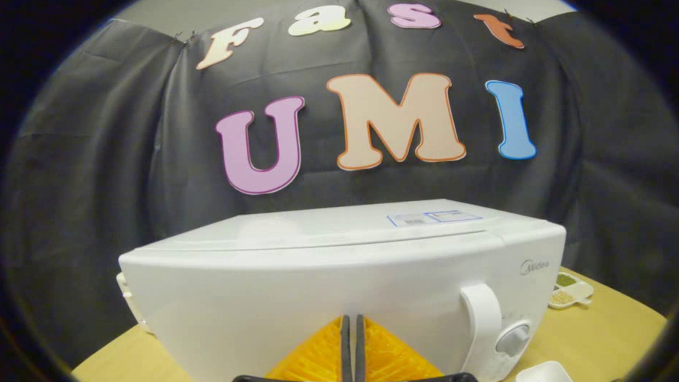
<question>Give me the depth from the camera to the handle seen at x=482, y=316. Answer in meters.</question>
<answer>0.106 meters</answer>
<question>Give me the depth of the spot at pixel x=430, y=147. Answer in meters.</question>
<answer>0.609 meters</answer>
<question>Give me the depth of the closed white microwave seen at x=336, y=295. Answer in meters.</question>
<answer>0.130 meters</answer>
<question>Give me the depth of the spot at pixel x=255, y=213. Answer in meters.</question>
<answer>0.701 meters</answer>
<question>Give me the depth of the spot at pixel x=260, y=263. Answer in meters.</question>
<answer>0.135 meters</answer>
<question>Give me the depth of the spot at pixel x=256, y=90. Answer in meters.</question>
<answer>0.682 meters</answer>
